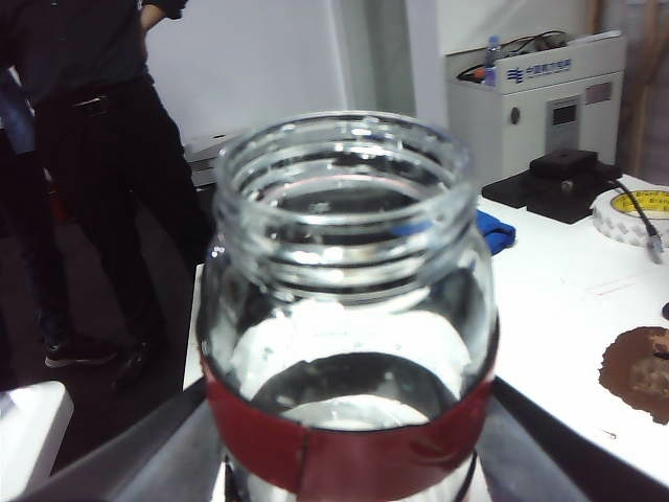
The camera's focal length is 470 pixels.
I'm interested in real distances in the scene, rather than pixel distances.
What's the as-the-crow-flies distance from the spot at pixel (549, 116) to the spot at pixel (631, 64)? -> 44.2cm.
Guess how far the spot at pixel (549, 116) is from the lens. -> 171.0cm.
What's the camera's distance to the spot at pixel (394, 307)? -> 8.0cm.
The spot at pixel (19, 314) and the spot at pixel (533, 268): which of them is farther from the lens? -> The spot at pixel (19, 314).
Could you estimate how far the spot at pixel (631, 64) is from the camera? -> 181.5cm.
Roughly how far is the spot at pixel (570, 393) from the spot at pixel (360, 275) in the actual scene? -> 33.4cm.
